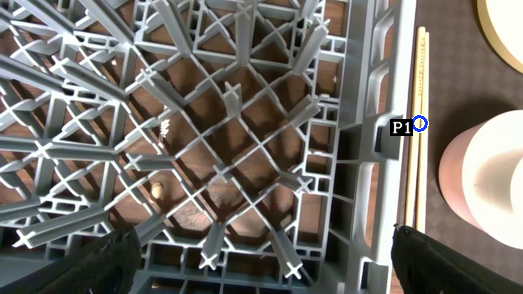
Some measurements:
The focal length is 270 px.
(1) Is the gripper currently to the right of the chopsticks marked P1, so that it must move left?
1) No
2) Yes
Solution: 1)
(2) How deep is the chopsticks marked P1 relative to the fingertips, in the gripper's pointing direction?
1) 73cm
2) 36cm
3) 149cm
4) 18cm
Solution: 4)
